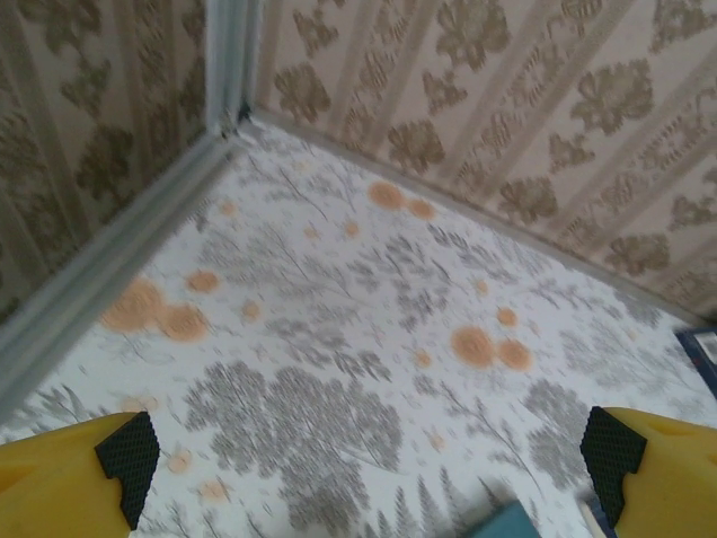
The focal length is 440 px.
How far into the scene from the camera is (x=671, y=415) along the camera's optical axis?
406 millimetres

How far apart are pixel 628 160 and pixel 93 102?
47.2cm

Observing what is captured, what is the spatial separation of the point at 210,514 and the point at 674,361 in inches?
18.07

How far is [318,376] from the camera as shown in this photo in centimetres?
33.5

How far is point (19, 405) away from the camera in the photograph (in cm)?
27.2

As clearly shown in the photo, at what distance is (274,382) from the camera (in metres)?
0.32

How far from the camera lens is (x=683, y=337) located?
1.519ft

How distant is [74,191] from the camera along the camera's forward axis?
351mm

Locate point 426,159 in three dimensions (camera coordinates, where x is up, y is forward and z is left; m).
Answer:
(0.125, 0.501, -0.078)

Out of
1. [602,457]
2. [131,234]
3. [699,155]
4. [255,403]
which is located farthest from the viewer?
[699,155]

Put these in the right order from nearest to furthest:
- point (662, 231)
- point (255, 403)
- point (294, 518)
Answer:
point (294, 518) → point (255, 403) → point (662, 231)

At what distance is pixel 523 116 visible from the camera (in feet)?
1.41

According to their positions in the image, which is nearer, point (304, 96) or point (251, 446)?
point (251, 446)

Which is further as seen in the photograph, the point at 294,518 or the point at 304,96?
the point at 304,96

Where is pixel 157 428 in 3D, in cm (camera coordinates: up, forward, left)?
(-10.4, 28.5, 13.1)

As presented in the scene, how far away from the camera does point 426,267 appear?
1.400ft

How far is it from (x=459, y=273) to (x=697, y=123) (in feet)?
0.80

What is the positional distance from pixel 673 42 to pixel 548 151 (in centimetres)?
13.0

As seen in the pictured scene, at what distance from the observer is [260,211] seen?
41.0 cm

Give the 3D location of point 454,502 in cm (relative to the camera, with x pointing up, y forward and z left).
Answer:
(-16.6, 30.9, -6.8)

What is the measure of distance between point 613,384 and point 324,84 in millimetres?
421

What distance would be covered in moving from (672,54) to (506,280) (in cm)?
23.3

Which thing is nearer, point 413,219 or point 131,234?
point 131,234
